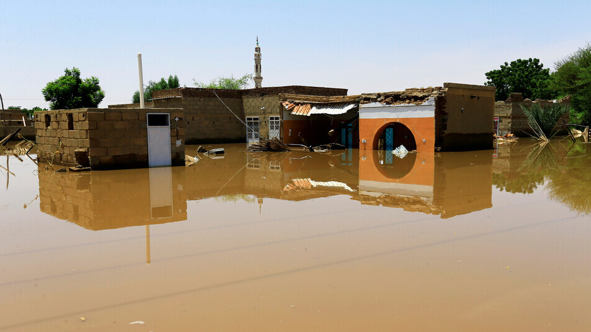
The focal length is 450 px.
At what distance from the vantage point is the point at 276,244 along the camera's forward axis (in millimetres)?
6202

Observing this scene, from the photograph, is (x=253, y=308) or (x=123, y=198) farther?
(x=123, y=198)

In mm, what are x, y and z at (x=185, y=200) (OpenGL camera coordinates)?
(-2404, -756, -9832)

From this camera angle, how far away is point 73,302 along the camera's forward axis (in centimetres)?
432

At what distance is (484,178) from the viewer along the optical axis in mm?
12516

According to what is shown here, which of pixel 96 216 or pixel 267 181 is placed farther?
pixel 267 181

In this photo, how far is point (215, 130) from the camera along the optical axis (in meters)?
31.6

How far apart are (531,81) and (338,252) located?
58.2 meters

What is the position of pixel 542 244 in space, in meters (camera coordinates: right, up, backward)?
(3.32, -1.05, -6.05)

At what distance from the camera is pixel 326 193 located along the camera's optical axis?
10.5 m

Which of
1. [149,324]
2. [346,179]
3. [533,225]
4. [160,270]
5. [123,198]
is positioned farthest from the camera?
[346,179]

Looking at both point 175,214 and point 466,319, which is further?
point 175,214

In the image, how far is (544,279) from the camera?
4730mm

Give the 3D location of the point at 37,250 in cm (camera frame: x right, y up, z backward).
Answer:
(-349, -115, -606)

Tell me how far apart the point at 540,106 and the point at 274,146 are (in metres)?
22.7

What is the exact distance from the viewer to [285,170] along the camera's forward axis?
51.4 ft

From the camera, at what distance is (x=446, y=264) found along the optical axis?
524cm

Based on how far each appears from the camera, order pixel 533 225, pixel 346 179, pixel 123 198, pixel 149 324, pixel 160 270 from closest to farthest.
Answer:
pixel 149 324, pixel 160 270, pixel 533 225, pixel 123 198, pixel 346 179

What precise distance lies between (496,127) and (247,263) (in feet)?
111

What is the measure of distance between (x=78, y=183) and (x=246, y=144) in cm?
1979

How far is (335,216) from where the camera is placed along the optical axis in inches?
312

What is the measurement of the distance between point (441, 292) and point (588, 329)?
1.22 m

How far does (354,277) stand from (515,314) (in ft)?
5.21
